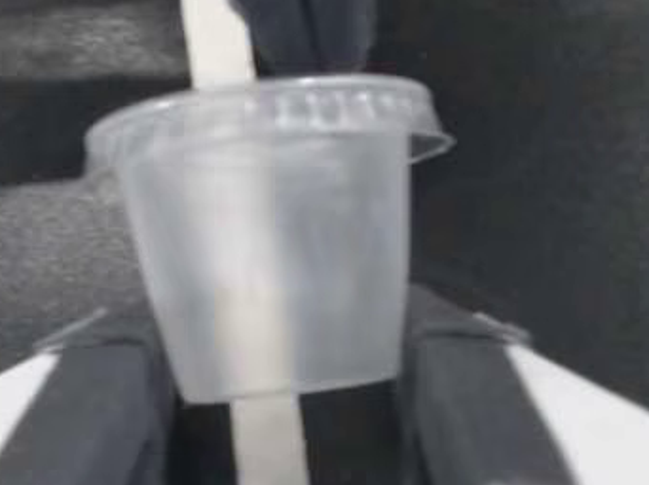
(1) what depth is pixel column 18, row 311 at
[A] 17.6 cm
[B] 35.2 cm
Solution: [A] 17.6 cm
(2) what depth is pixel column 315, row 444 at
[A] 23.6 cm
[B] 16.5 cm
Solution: [B] 16.5 cm
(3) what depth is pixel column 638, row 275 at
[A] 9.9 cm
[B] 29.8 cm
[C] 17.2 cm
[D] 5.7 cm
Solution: [C] 17.2 cm
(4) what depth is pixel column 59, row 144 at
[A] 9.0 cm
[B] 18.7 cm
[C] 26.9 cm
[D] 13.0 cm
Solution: [B] 18.7 cm
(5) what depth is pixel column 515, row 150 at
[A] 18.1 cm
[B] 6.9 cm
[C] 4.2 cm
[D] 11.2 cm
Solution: [A] 18.1 cm
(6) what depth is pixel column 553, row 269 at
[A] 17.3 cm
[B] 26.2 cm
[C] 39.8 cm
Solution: [A] 17.3 cm
